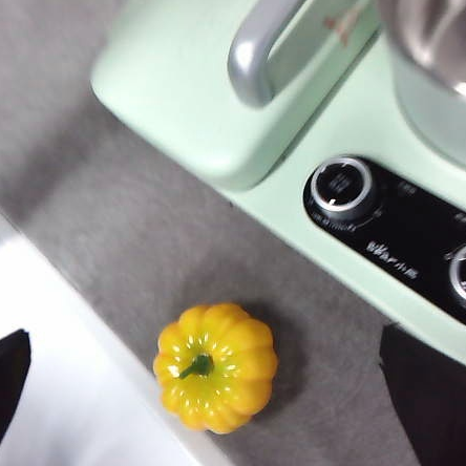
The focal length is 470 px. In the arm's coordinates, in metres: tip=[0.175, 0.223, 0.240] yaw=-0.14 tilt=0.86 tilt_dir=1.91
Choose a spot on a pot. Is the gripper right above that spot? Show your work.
Pot: at (459, 32)
Where the gripper would land: (367, 385)
Gap right in the picture ≈ 0.086 m
Gap up in the picture ≈ 0.188 m
Picture right, in the arm's axes = (cos(yaw), sin(yaw)) = (cos(-0.14), sin(-0.14)) = (0.990, -0.140)
Picture up, in the arm's axes = (-sin(yaw), cos(yaw)) = (0.140, 0.990)
Move = gap right * picture right + gap up * picture up = 0.086 * (0.990, -0.140) + 0.188 * (0.140, 0.990) = (0.111, 0.174) m
Target = tip + move = (0.175, 0.223) + (0.111, 0.174) = (0.286, 0.397) m
Length of the move = sqrt(0.111^2 + 0.174^2) = 0.206 m
Lined up (within 0.02 m)? 0.206 >= 0.02, so no
